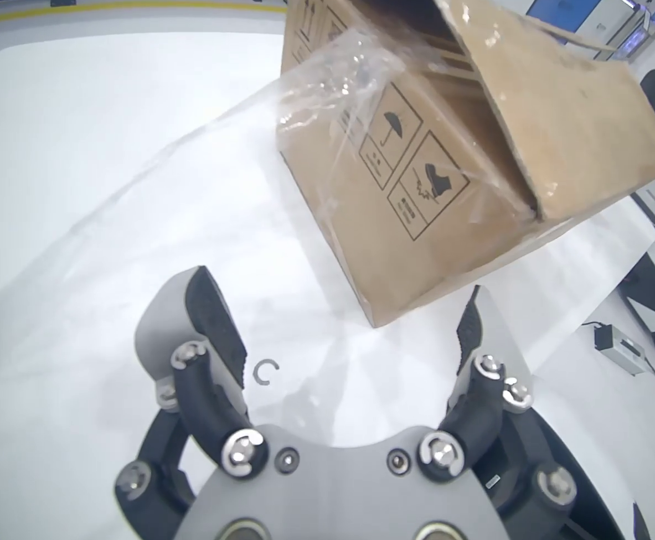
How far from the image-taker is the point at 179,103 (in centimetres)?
30.1

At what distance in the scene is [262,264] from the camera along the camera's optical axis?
236mm

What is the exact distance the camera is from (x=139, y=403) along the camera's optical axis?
6.68 inches

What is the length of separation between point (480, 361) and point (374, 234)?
123 mm

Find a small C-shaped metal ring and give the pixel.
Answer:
(266, 369)

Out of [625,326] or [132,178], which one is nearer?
[132,178]

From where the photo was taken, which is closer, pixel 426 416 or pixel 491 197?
pixel 491 197

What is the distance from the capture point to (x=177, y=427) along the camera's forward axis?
3.07 inches

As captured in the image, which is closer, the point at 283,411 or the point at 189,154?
the point at 283,411

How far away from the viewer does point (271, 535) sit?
49mm

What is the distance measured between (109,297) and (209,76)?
30.0 centimetres

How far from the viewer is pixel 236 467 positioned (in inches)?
2.24

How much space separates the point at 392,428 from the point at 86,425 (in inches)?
8.05

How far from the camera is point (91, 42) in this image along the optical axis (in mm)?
316

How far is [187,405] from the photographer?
7.0 cm

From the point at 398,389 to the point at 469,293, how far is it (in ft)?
0.437

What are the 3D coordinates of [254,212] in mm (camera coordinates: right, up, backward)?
(-70, 56, -259)

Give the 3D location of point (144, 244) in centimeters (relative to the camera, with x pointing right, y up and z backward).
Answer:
(-15.0, 2.1, -22.1)
